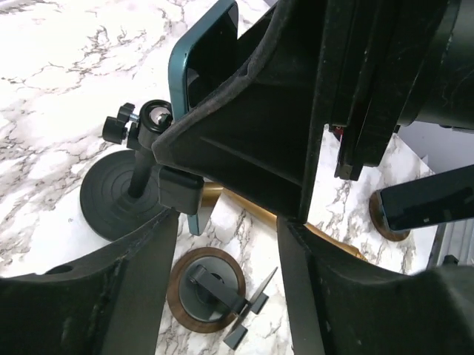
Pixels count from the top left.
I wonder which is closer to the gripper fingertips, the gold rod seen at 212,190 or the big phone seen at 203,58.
the gold rod

